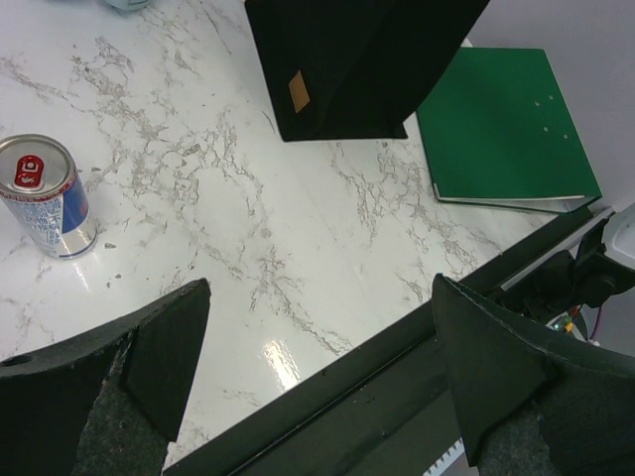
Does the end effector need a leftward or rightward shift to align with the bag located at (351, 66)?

Going by the photo, right.

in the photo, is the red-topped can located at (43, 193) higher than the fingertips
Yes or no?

Yes.

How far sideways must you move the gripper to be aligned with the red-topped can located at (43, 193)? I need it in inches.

For the red-topped can located at (43, 193): 7.6 in left.

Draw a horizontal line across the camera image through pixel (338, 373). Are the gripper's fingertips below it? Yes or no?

No.

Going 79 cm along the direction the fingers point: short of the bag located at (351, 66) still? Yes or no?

no

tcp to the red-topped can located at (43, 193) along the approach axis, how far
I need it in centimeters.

Around 11.4 cm to go.

